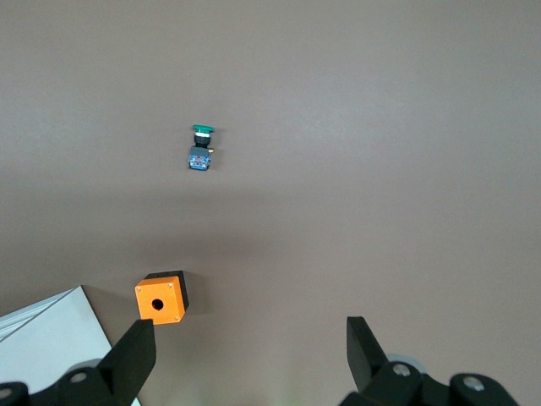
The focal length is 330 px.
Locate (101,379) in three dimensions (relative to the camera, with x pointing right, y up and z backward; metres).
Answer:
(-0.055, -0.056, -0.104)

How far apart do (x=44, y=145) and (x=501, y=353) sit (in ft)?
3.275

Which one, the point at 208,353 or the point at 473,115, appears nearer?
the point at 473,115

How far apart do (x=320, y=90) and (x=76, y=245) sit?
559 millimetres

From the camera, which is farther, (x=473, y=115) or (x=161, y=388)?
(x=161, y=388)

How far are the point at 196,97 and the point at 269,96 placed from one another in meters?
0.132

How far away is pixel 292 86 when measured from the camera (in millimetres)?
587

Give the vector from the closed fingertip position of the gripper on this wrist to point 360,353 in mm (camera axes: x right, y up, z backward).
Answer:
(44, 3, 40)

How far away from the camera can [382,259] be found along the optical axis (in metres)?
0.640

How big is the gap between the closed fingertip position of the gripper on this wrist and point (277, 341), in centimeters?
55.6

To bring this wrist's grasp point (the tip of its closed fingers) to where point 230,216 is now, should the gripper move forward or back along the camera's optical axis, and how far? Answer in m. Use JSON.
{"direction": "forward", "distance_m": 0.466}

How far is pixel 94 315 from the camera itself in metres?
0.658

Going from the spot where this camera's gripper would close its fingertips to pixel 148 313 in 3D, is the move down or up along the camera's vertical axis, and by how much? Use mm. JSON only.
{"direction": "down", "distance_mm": 140}

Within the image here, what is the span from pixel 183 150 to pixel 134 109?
11.5 centimetres

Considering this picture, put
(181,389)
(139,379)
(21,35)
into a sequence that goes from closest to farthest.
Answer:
(139,379)
(21,35)
(181,389)

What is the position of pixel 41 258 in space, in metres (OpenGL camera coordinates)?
(-0.462, -0.108, -0.649)

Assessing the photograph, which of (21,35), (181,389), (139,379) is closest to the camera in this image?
(139,379)

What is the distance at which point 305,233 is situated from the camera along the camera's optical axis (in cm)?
63.3

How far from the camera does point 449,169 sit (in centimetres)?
60.8

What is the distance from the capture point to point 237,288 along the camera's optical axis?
0.655 metres

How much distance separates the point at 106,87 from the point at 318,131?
0.396m

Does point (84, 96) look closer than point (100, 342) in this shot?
Yes

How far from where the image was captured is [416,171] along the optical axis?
2.001 feet

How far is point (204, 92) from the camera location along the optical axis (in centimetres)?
59.2

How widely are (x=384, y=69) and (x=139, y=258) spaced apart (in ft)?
1.909

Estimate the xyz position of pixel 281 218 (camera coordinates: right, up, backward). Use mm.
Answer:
(18, -27, -629)

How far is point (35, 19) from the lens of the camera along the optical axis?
0.575 metres
